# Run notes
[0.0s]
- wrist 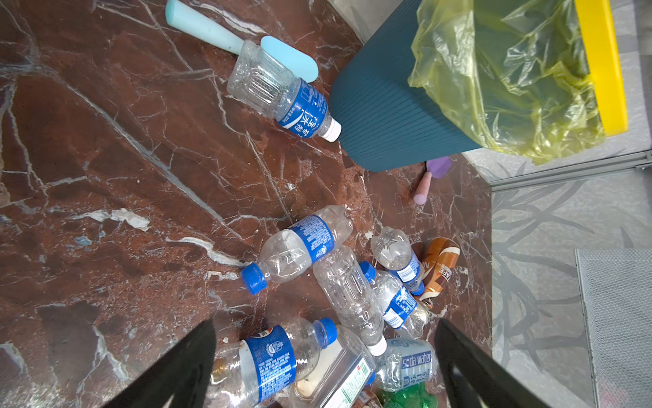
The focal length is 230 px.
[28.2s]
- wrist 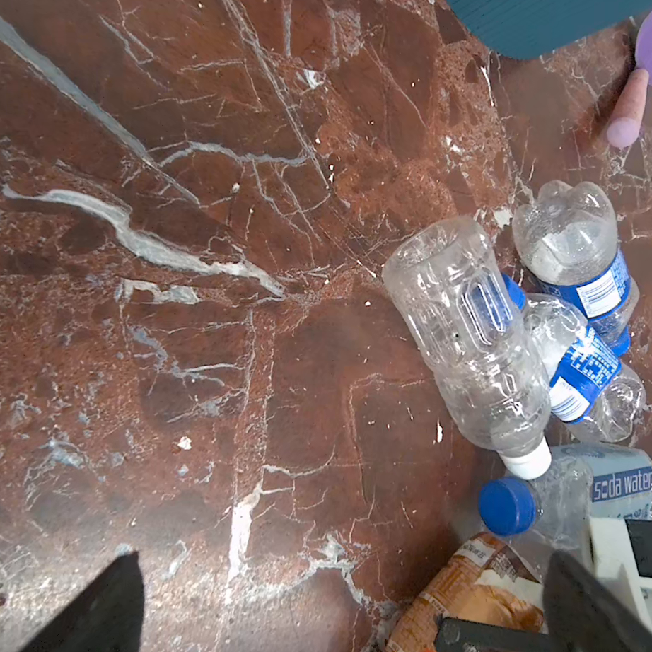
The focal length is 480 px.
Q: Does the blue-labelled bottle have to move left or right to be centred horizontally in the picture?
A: left
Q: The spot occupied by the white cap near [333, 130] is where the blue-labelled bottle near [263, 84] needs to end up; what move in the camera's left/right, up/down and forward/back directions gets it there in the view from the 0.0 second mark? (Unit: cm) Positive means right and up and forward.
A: +8.6, -3.1, +7.2
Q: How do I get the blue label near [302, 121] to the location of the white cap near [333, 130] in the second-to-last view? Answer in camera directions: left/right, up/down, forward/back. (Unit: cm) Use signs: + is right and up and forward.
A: +4.4, -0.1, +3.8
